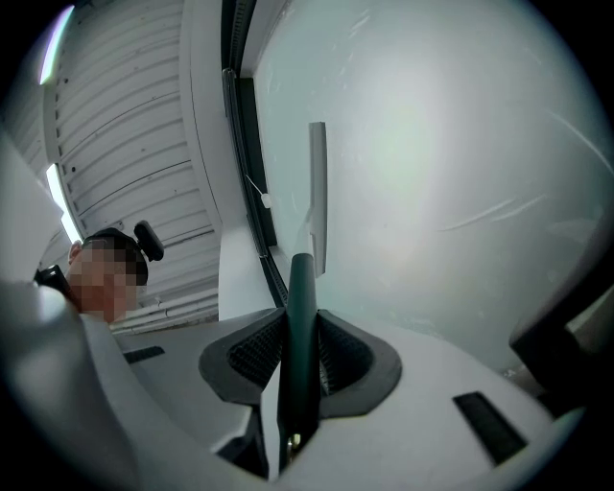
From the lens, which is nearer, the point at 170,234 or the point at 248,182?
the point at 248,182

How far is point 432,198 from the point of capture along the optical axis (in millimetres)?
81

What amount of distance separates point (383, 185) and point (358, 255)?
94mm

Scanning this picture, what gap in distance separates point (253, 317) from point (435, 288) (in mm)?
139

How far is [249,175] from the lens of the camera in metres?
0.51

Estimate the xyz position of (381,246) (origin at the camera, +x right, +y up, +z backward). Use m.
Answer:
(0.080, -0.006, -0.141)

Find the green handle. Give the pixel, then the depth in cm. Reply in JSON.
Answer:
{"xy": [302, 317], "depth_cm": 9.5}

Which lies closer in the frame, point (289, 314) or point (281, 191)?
point (289, 314)

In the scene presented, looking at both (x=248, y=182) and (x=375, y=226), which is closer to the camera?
(x=375, y=226)

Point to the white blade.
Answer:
(317,193)

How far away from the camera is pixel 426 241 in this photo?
9.3 cm

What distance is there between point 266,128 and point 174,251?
1.84 meters

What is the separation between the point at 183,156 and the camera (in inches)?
41.00

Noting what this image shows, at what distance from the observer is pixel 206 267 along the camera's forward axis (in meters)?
1.69

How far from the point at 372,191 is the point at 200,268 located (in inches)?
83.46

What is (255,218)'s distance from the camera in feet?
1.96

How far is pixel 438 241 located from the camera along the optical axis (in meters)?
0.08

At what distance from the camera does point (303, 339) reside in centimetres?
8.5

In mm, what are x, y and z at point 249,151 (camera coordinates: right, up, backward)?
(-207, 343, -487)
